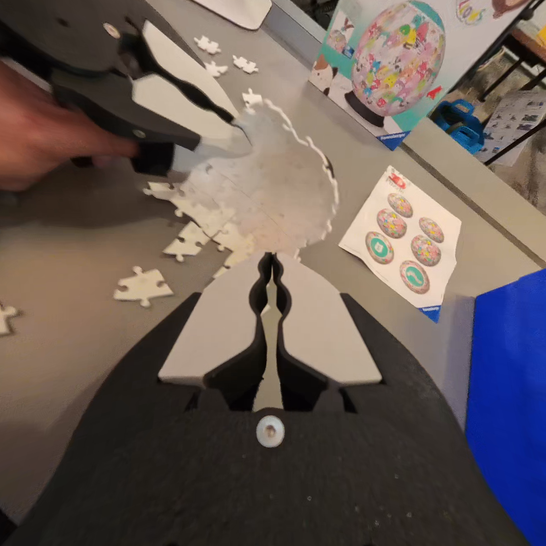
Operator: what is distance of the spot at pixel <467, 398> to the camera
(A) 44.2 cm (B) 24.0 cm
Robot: B
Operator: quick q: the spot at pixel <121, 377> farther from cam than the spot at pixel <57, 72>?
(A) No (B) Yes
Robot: A
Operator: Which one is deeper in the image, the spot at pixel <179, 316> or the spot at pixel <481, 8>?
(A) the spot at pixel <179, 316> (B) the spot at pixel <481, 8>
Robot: B
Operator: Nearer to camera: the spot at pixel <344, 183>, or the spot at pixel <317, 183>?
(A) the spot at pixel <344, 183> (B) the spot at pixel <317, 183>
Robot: B
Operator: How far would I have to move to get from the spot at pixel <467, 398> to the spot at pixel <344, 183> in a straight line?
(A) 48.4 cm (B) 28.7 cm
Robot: B
